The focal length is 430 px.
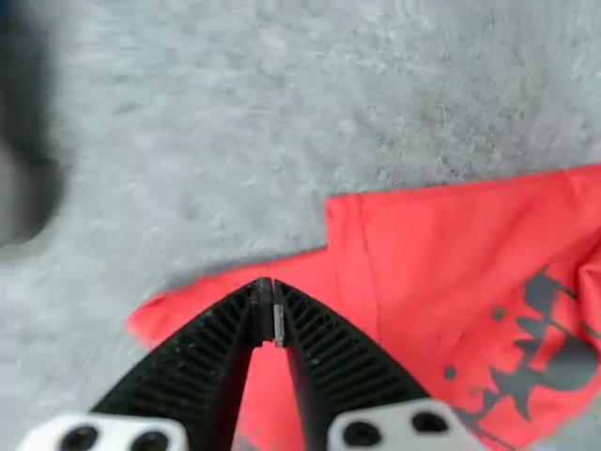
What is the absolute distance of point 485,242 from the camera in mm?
229

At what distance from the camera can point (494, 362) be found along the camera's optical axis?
0.801ft

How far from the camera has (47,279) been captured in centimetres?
22.8

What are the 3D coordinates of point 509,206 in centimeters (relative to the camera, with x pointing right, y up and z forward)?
(11.8, 0.8, 22.9)

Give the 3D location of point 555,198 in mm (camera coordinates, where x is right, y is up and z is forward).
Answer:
(143, 12, 230)

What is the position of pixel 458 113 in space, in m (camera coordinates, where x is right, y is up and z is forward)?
(0.091, 0.057, 0.228)

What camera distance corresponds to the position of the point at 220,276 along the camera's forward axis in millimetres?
227

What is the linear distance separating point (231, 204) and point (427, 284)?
113 mm

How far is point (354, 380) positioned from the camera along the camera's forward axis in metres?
0.088

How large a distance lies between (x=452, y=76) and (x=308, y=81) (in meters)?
0.076

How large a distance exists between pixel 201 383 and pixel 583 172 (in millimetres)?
236

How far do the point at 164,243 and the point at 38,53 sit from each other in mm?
111

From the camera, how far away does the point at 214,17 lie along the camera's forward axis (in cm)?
21.2

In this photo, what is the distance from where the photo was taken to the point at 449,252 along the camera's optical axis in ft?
0.748

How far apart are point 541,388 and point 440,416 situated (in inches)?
8.53

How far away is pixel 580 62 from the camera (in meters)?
0.232

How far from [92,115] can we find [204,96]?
5.6 cm

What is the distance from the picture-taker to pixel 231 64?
0.707 feet
